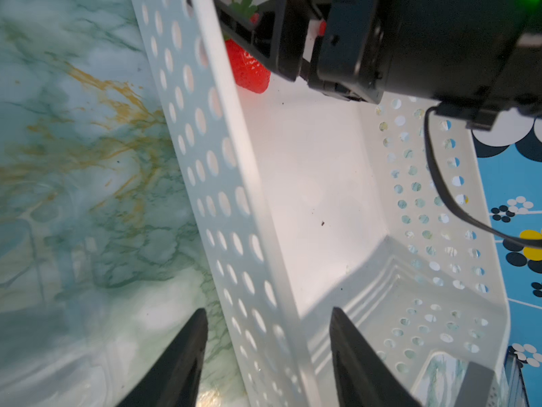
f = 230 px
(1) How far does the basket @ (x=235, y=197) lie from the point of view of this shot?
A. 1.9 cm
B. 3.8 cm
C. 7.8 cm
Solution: C. 7.8 cm
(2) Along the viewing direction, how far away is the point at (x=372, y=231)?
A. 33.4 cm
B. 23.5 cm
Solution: B. 23.5 cm
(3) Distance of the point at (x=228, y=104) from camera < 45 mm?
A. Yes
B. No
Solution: B. No
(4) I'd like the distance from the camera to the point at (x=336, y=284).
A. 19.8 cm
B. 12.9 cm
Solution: A. 19.8 cm
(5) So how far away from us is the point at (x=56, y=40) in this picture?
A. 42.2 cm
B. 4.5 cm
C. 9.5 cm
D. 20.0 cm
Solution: C. 9.5 cm
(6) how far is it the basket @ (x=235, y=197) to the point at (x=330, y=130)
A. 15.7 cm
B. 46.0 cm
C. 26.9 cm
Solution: A. 15.7 cm
